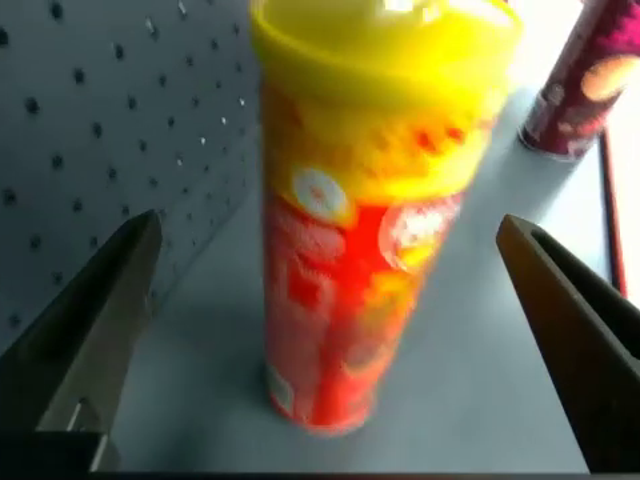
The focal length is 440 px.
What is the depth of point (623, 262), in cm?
33.9
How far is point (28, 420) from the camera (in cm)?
6.7
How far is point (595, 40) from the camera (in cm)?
35.5
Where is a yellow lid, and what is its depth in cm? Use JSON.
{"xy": [378, 52], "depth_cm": 9.8}
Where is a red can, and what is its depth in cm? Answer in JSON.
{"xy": [618, 27], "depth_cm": 34.1}
